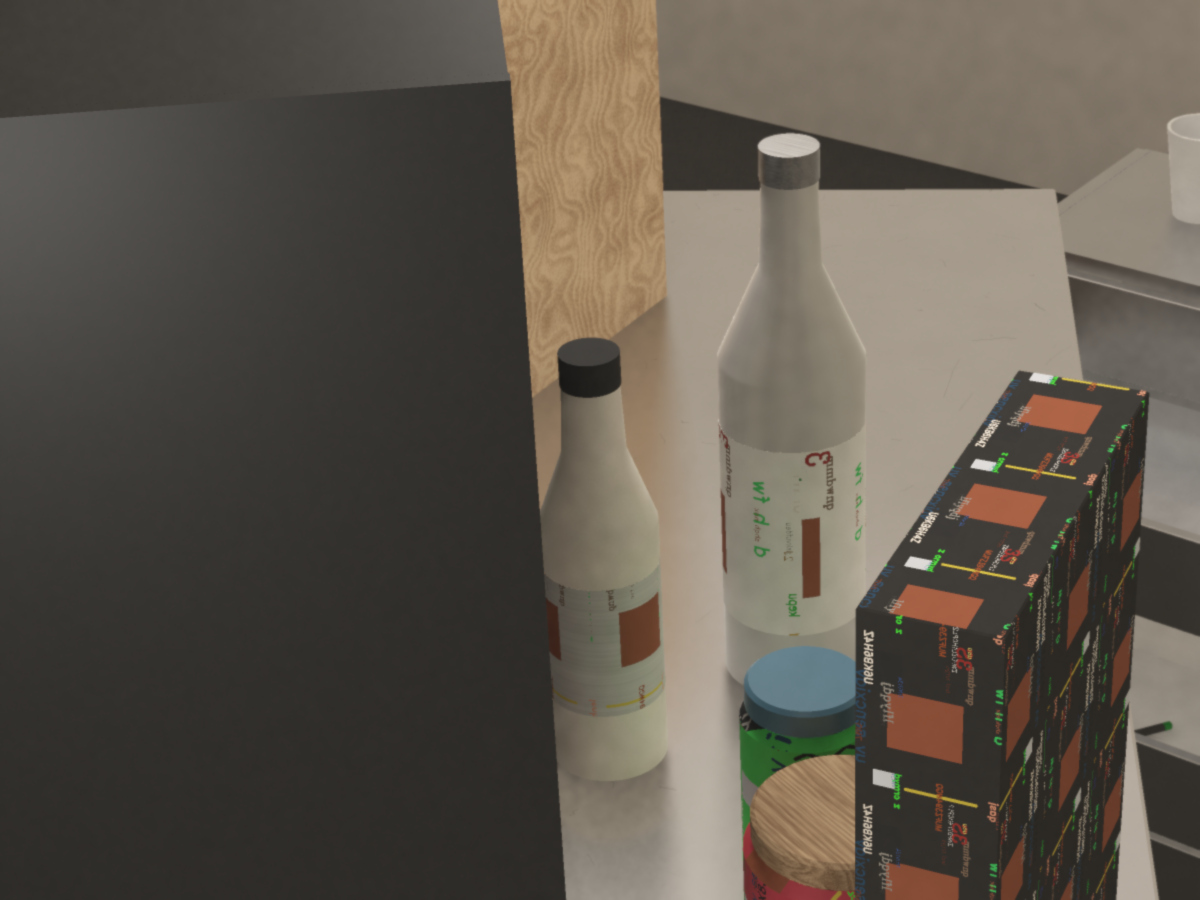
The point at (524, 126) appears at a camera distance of 1.60 m.
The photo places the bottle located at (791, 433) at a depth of 1.29 m.
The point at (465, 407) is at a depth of 0.89 m.
